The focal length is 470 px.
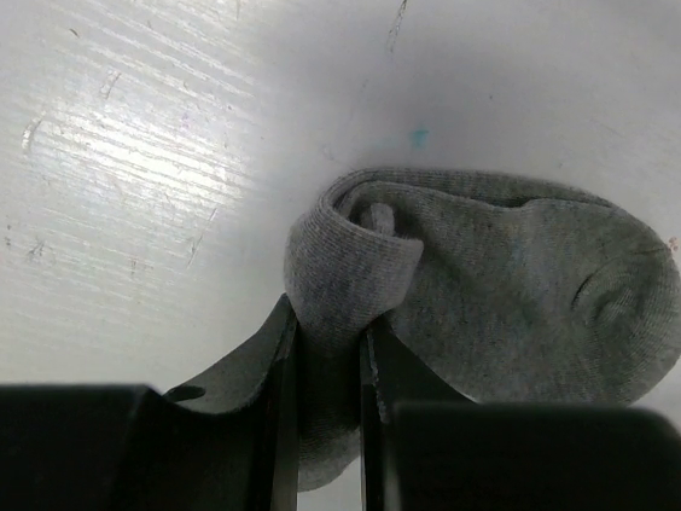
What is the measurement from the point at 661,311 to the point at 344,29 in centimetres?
13.1

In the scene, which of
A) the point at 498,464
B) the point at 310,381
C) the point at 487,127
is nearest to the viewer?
the point at 498,464

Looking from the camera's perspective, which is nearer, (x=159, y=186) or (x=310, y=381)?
(x=310, y=381)

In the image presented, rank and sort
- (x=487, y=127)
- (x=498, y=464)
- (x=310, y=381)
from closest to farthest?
(x=498, y=464) → (x=310, y=381) → (x=487, y=127)

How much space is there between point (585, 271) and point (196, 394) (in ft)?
0.432

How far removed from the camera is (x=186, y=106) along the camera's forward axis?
138 mm

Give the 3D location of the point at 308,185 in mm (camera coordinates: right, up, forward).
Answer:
(-10, 22, 149)

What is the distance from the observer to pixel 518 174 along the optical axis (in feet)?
0.495

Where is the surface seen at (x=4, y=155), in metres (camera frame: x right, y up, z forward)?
(-0.099, 0.030, 0.141)

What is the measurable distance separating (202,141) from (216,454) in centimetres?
11.0

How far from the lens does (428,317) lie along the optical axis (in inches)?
6.10

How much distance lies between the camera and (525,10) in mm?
130

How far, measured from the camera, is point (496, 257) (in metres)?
0.146

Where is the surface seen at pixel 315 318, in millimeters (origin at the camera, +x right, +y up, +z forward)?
(-6, -16, 120)

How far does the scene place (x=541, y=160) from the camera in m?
0.149

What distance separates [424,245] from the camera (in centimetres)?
14.6

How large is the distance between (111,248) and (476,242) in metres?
0.117

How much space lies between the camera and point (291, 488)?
9.3 centimetres

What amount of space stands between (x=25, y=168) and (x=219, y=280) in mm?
66

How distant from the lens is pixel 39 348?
0.558ft

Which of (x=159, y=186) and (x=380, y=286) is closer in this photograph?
(x=380, y=286)

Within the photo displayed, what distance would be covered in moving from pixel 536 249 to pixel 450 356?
4.6 centimetres
